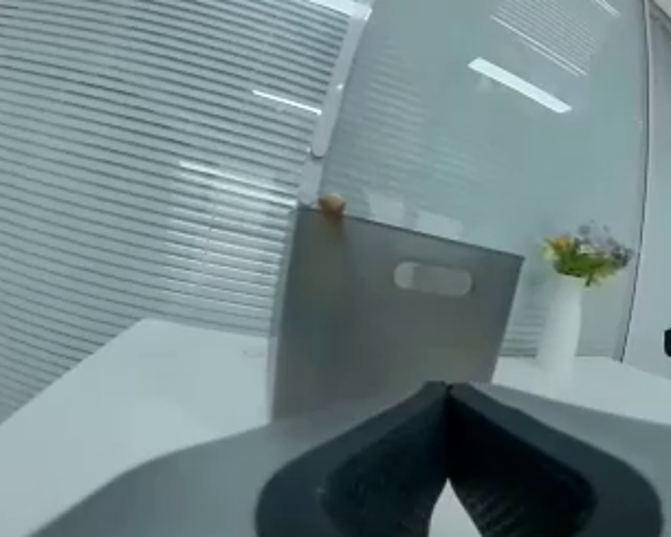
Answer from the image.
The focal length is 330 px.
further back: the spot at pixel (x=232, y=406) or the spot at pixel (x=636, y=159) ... the spot at pixel (x=636, y=159)
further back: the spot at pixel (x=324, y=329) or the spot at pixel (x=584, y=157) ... the spot at pixel (x=584, y=157)
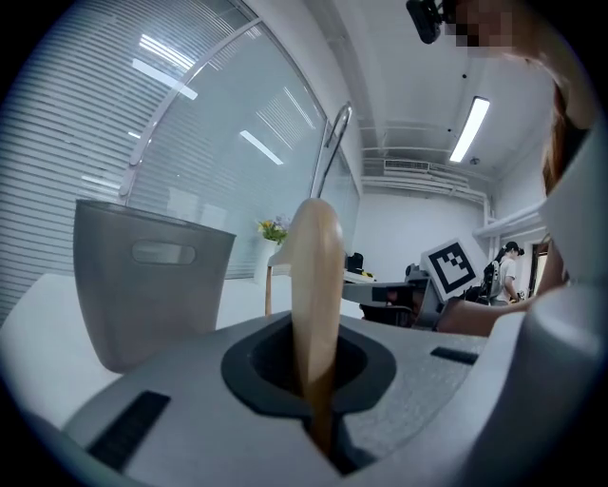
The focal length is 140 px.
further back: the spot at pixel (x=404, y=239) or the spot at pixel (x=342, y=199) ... the spot at pixel (x=404, y=239)
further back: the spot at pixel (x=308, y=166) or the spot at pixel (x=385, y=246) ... the spot at pixel (x=385, y=246)
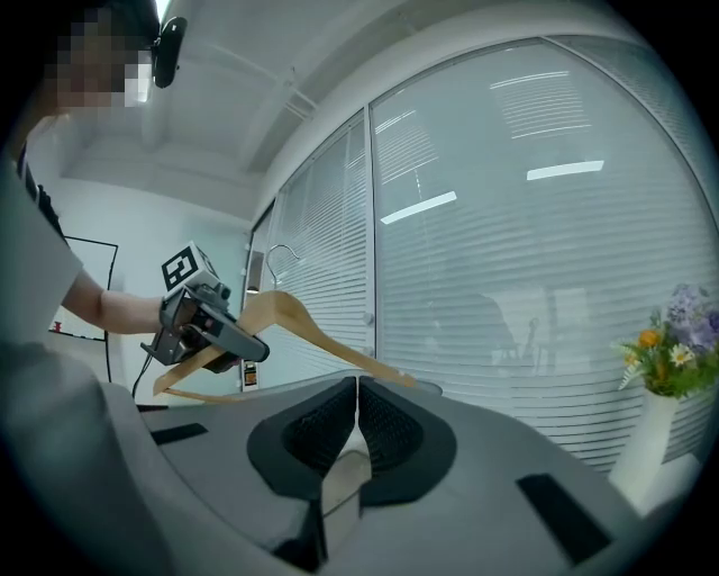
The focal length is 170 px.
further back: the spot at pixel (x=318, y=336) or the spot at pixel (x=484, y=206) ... the spot at pixel (x=484, y=206)
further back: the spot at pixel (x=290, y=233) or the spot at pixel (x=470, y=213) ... the spot at pixel (x=290, y=233)
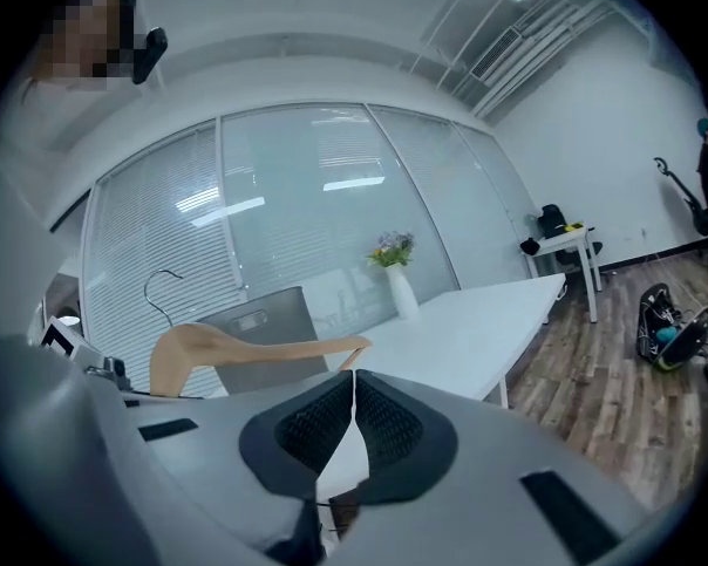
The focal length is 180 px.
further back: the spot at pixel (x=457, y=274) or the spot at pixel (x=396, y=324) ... the spot at pixel (x=457, y=274)
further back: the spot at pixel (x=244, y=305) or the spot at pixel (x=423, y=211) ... the spot at pixel (x=423, y=211)
